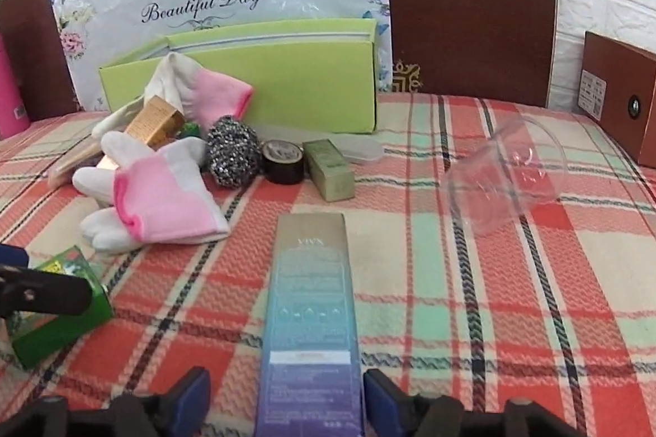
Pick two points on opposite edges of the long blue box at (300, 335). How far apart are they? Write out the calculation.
Real size ≈ 3.9 cm
Edges: (263, 335), (357, 335)
Size in the image = 357 − 263 = 94 px
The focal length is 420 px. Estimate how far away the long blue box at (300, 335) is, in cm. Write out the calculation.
Distance = focal length × real size ÷ size in the image = 420 × 3.9 ÷ 94 = 17.4 cm
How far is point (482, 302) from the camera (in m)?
0.202
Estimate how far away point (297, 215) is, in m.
0.236
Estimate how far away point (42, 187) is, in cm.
37.1
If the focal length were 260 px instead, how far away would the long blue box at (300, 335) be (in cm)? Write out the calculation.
Distance = focal length × real size ÷ size in the image = 260 × 3.9 ÷ 94 = 10.8 cm
